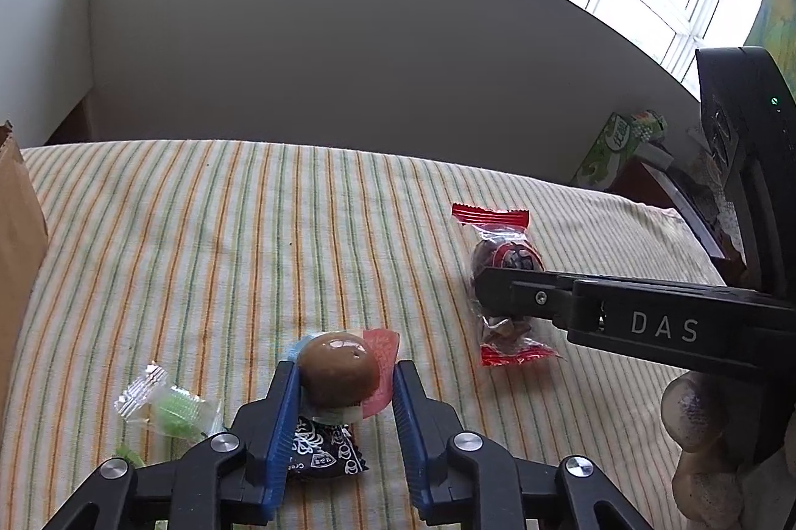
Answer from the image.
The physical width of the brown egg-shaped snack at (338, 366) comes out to 2.4 centimetres.
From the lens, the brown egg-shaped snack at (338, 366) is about 11.1 centimetres away.
